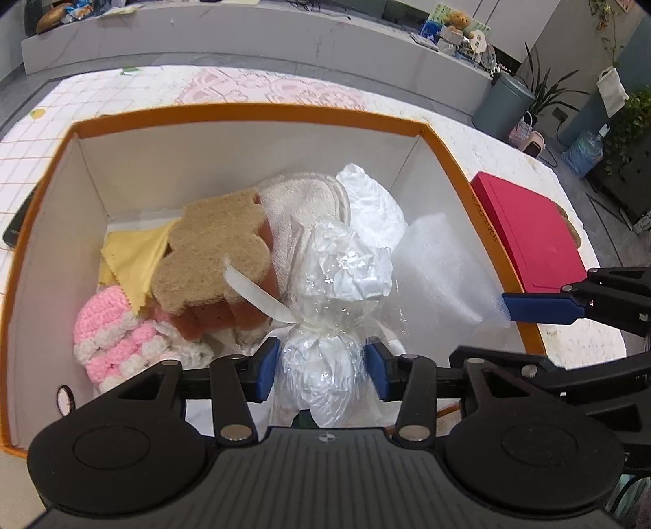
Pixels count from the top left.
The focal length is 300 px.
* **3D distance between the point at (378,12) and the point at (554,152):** 173 centimeters
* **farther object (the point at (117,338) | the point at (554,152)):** the point at (554,152)
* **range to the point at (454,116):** 144 centimeters
